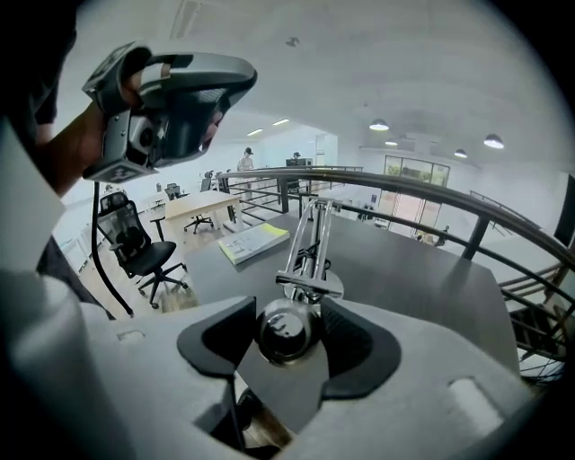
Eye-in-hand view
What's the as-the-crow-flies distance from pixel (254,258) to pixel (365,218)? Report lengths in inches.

The distance of pixel (254,258) from pixel (365,218) is about 310.3 in.

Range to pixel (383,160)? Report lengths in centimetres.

Relative to the camera, pixel (383,160) sits at a depth of 535.6 cm.

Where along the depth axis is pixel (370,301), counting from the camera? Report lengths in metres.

Relative to the camera, pixel (370,301) sits at a depth of 0.295 m.

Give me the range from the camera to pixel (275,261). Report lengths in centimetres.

From the lens, pixel (275,261) is about 45.5 cm away.

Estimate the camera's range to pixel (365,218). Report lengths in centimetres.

Pixel (365,218) lies at roughly 699.4 cm from the camera.

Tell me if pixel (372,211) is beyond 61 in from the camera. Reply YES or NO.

NO.

